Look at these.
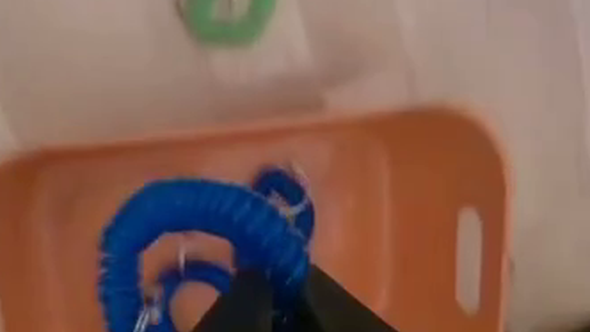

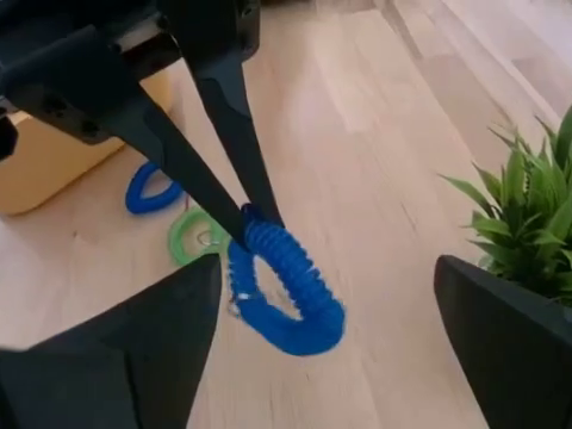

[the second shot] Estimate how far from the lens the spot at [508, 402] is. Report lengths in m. Roughly 0.076 meters
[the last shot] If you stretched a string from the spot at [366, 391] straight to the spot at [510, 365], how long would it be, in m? Roughly 0.168 meters
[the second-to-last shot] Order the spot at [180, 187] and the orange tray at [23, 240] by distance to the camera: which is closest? The spot at [180, 187]
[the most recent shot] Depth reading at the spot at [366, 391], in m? Roughly 0.226 meters
